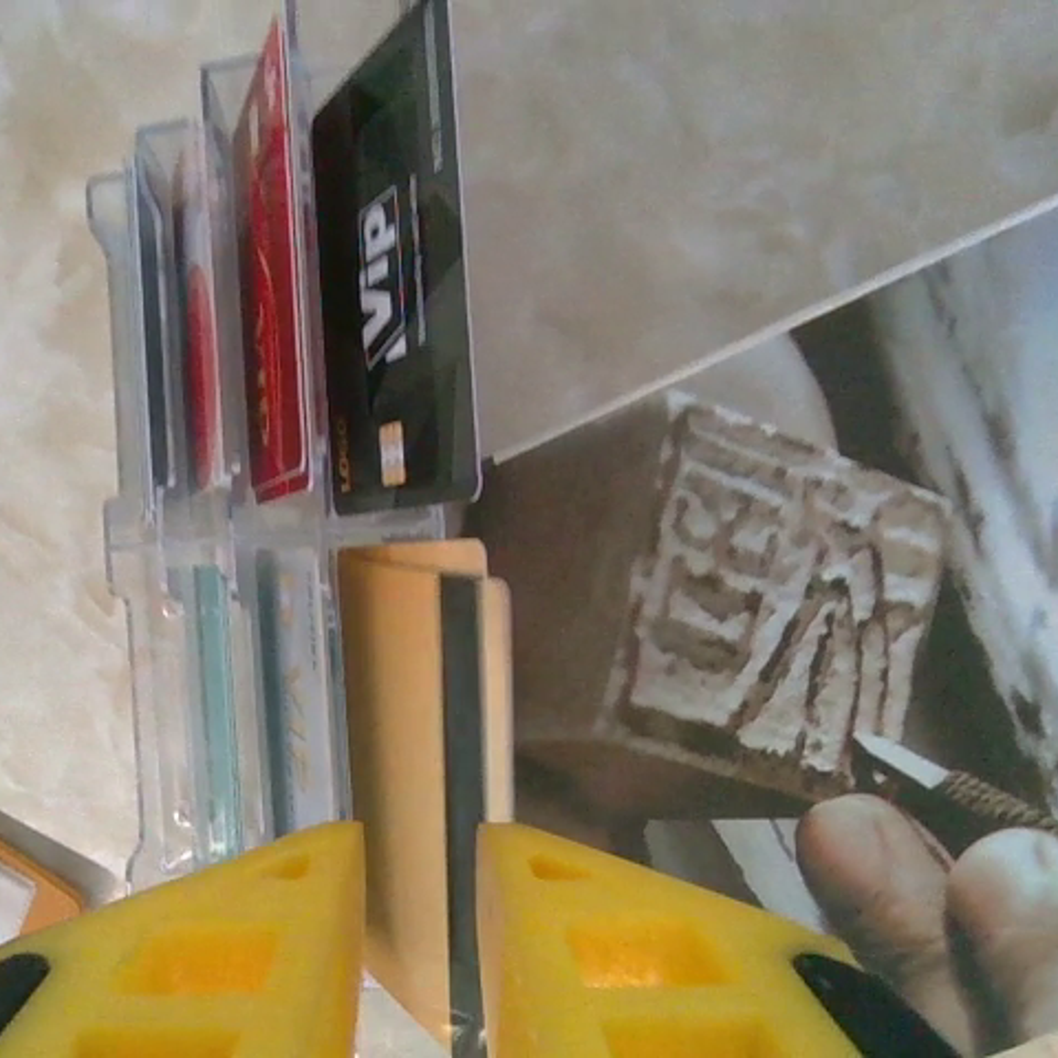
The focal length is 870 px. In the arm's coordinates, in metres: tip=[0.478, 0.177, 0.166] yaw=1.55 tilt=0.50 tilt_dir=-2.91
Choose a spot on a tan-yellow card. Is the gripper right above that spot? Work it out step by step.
Tan-yellow card: pixel (417, 706)
Where the gripper would land: (459, 765)
Offset right in the picture ≈ -0.008 m
Offset up in the picture ≈ 0.008 m
Picture right, in the arm's axes = (cos(yaw), sin(yaw)) = (cos(1.55), sin(1.55)) = (0.021, 1.000)
Picture up, in the arm's axes = (-sin(yaw), cos(yaw)) = (-1.000, 0.021)
Move = offset right × picture right + offset up × picture up = -0.008 × (0.021, 1.000) + 0.008 × (-1.000, 0.021) = (-0.008, -0.008) m
Target = tip + move = (0.478, 0.177) + (-0.008, -0.008) = (0.470, 0.169) m
Distance to move = √((-0.008)² + (-0.008)²) = 0.011 m
Lined up (within 0.02 m)? 0.011 < 0.02, so yes
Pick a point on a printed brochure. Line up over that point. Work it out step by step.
Printed brochure: pixel (814, 598)
Where the gripper would land: (459, 765)
Offset right in the picture ≈ 0.076 m
Offset up in the picture ≈ 0.025 m
Picture right, in the arm's axes = (cos(yaw), sin(yaw)) = (cos(1.55), sin(1.55)) = (0.021, 1.000)
Picture up, in the arm's axes = (-sin(yaw), cos(yaw)) = (-1.000, 0.021)
Move = offset right × picture right + offset up × picture up = 0.076 × (0.021, 1.000) + 0.025 × (-1.000, 0.021) = (-0.023, 0.077) m
Target = tip + move = (0.478, 0.177) + (-0.023, 0.077) = (0.455, 0.254) m
Distance to move = √((-0.023)² + 0.077²) = 0.080 m
Lined up before moving (within 0.02 m)? 0.080 ≥ 0.02, so no
